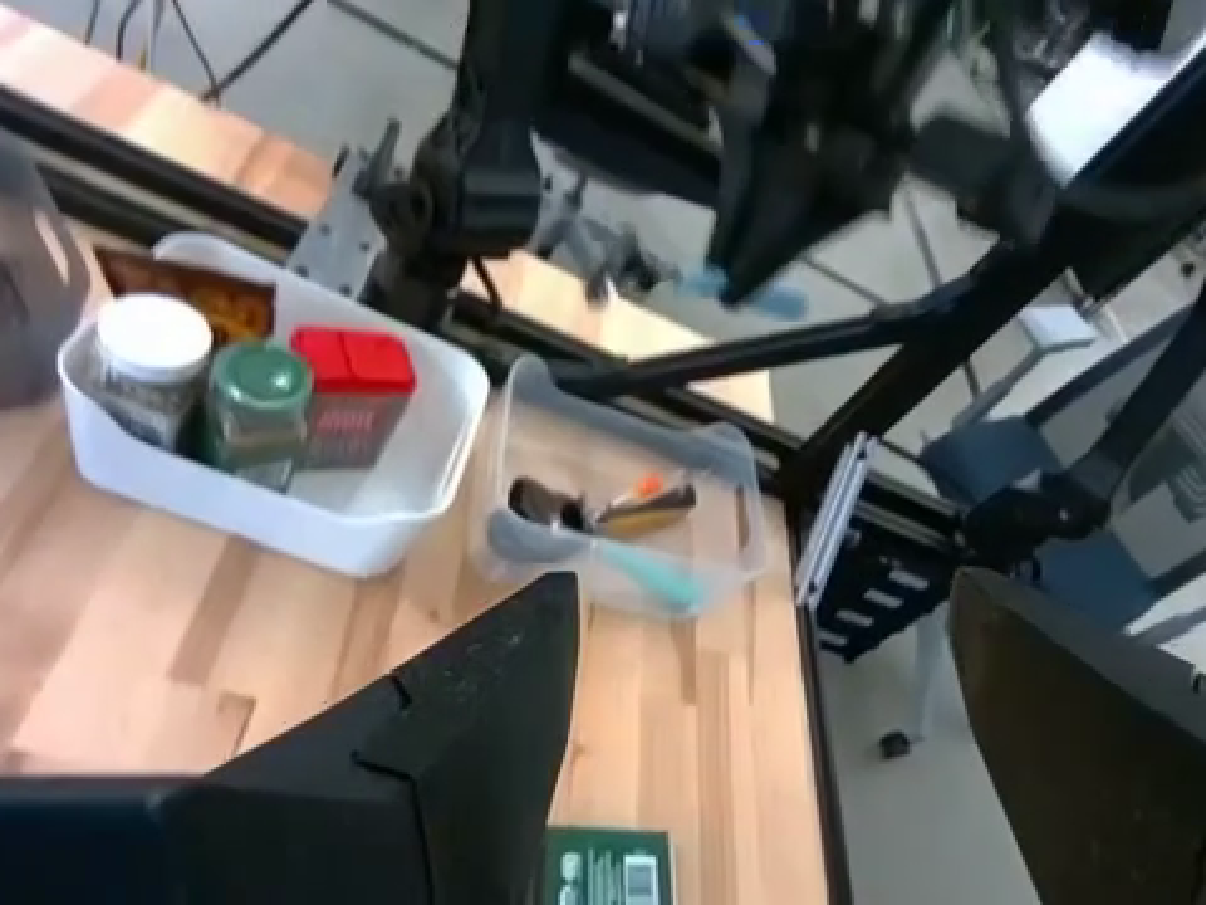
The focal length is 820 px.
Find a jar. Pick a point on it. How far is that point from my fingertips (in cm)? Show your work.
Where the fingertips would meet: pixel (771, 602), depth ~ 11.0 cm
Jar: pixel (154, 338), depth ~ 37.7 cm
Forward = object depth - fingertip depth = 37.7 - 11.0 = 26.7 cm
Right of the fingertips ~ -26.3 cm
Down from the fingertips ~ -7.6 cm
Distance = sqrt(forward**2 + right**2 + down**2) = sqrt(26.7**2 + (-26.3)**2 + (-7.6)**2) = 38.2 cm
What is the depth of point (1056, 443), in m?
1.876
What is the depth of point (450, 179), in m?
0.501
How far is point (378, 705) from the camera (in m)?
0.069
